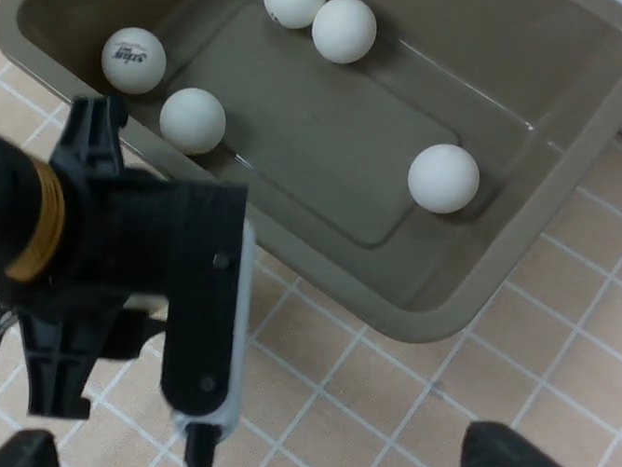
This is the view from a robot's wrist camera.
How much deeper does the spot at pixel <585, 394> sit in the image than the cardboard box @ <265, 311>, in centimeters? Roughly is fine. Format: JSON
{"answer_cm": null}
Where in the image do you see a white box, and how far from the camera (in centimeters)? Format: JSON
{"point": null, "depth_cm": null}
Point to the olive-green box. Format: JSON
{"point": [526, 235]}
